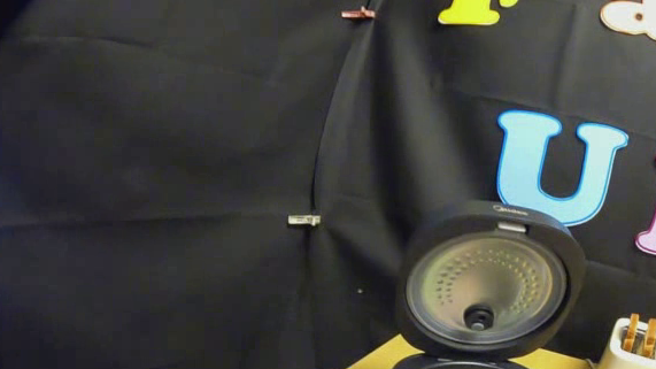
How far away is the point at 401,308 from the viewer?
433 mm

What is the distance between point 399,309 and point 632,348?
1.532 feet

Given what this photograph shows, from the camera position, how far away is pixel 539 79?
2.674 ft

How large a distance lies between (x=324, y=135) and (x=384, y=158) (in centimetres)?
19.8

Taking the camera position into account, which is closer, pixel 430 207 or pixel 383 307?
pixel 430 207

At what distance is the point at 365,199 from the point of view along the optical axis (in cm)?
107.3

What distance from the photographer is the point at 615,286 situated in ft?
2.14

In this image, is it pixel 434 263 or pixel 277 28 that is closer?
pixel 434 263

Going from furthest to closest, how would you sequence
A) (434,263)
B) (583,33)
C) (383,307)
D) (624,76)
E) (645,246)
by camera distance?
(383,307) → (583,33) → (624,76) → (645,246) → (434,263)

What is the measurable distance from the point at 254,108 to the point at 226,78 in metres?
0.12

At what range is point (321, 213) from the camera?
1.10 metres

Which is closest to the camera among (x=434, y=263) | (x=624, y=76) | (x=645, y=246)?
(x=434, y=263)

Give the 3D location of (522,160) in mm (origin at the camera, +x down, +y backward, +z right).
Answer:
(-80, -827, 467)

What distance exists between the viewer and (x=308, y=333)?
3.554 feet

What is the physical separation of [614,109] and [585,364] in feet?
2.37

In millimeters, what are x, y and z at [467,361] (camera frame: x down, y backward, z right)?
(265, -413, 169)

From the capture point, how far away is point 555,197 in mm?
767

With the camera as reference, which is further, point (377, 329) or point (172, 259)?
point (377, 329)

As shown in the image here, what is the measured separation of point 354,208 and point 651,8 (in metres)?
1.08

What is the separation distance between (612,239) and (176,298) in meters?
1.05

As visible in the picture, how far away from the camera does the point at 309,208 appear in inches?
42.79

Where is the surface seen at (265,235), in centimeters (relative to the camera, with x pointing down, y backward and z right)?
(14.1, -98.3, -17.0)

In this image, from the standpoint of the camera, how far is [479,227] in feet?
1.20
